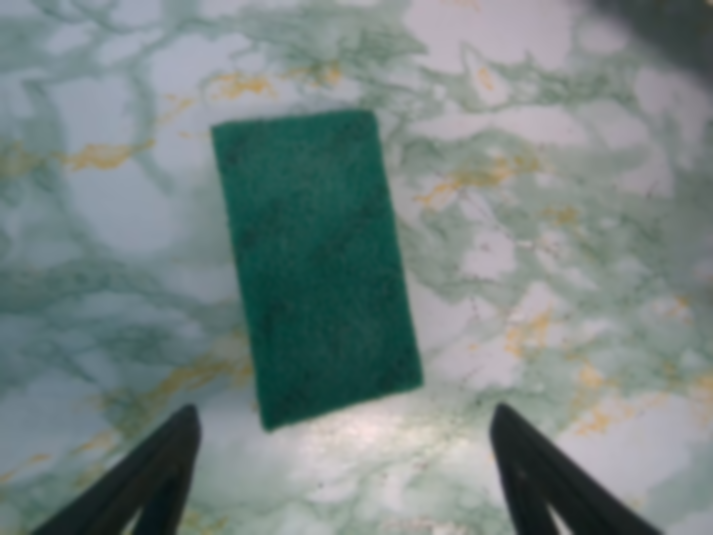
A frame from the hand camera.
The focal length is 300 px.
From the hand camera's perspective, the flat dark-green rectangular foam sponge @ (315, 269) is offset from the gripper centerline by 0.9 inches up.
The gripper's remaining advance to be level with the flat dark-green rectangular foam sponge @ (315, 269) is 1.9 inches.
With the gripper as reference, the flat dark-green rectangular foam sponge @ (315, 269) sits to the left.
